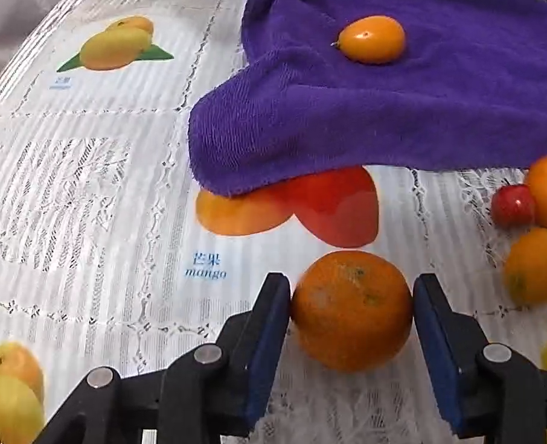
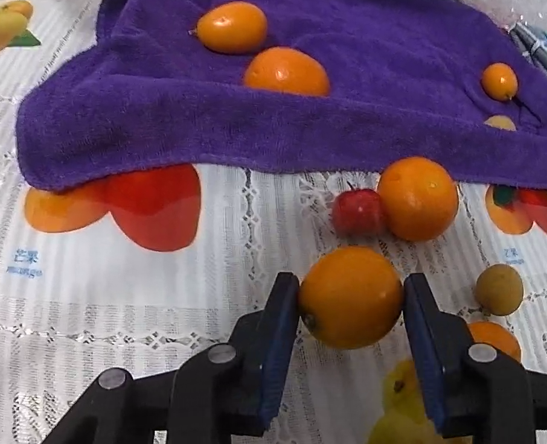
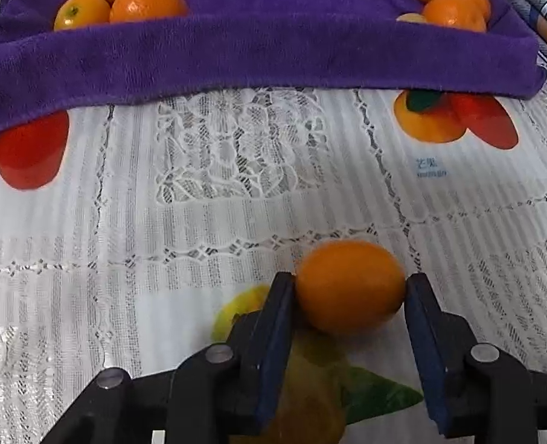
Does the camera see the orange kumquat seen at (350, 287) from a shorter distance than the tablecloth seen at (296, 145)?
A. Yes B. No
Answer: A
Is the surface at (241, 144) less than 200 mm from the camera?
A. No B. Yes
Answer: B
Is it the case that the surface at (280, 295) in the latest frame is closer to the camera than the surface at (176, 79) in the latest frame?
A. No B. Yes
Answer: B
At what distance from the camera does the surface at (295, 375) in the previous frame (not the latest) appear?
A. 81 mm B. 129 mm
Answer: B
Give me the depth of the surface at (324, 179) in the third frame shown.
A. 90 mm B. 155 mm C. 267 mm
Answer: B
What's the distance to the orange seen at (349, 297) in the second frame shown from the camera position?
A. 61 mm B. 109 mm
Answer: B
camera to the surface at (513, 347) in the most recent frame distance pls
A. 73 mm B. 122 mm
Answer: B
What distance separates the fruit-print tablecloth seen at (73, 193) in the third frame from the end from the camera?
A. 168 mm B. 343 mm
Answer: A
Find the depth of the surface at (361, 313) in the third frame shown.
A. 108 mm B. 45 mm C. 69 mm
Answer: A
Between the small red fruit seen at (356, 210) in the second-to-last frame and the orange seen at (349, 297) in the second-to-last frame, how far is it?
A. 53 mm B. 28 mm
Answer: A
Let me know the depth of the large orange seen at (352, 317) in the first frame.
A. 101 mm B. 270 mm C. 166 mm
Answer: A
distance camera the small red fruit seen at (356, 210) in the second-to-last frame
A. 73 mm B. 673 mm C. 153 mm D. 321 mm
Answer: C
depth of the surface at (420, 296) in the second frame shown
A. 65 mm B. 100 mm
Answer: B
